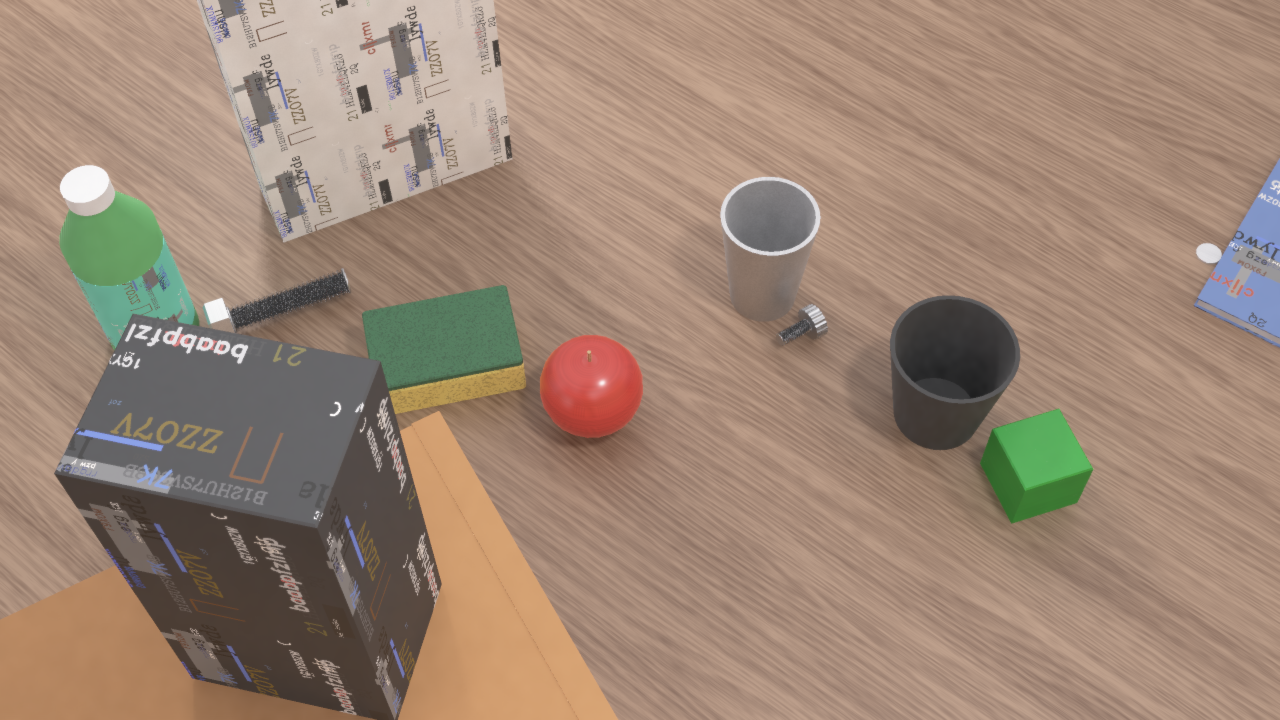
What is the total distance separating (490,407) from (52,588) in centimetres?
30.6

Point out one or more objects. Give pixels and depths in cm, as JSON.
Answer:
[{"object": "coin", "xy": [1208, 253], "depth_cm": 113.4}, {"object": "box", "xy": [260, 512], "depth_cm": 47.5}]

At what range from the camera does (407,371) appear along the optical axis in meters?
1.044

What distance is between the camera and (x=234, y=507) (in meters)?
0.476

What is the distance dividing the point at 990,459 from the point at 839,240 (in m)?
0.214

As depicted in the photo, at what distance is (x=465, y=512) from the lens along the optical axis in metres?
0.667

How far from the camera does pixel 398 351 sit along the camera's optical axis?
1053mm

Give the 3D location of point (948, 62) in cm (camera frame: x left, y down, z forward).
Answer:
(-24.6, -23.7, 124.2)

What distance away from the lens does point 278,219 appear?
112.7 cm

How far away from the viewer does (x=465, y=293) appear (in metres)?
1.079

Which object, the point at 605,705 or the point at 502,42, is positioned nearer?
the point at 605,705

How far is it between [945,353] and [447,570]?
1.655 ft

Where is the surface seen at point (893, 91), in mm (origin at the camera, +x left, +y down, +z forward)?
(-199, -211, 1226)

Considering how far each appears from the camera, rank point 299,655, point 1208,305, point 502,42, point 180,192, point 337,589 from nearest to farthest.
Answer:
point 337,589 < point 299,655 < point 1208,305 < point 180,192 < point 502,42

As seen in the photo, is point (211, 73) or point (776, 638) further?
point (211, 73)

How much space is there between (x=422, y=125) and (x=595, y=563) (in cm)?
34.4

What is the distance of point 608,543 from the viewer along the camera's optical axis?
101.4 cm

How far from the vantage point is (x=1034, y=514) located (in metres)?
1.017
